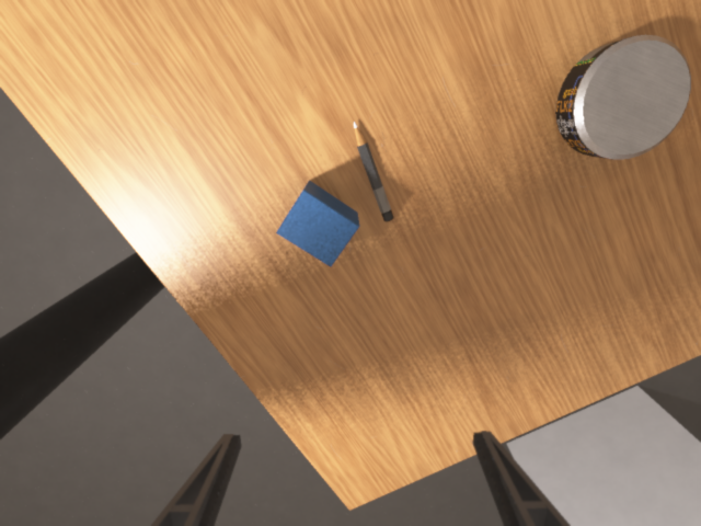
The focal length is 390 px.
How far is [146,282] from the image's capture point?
0.711 metres

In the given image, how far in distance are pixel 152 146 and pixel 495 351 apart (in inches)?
14.55

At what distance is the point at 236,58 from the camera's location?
30.3 centimetres

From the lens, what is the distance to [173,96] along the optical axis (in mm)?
312

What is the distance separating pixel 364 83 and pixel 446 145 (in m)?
0.084

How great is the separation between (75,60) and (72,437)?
1.345 meters

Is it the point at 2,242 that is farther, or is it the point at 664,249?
the point at 2,242

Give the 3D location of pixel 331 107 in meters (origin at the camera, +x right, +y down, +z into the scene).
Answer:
(-0.015, -0.125, 0.316)

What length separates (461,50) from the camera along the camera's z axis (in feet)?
0.997

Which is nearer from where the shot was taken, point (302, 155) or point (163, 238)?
point (302, 155)

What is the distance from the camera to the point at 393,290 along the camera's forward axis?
1.222 ft

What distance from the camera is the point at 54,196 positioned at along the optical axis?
38.45 inches

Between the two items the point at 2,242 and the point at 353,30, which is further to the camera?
the point at 2,242

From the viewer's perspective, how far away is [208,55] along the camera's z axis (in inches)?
11.89

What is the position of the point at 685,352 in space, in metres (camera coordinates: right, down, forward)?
(0.343, 0.091, 0.401)

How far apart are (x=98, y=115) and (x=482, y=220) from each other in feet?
1.094

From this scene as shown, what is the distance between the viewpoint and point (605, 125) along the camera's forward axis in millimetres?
291
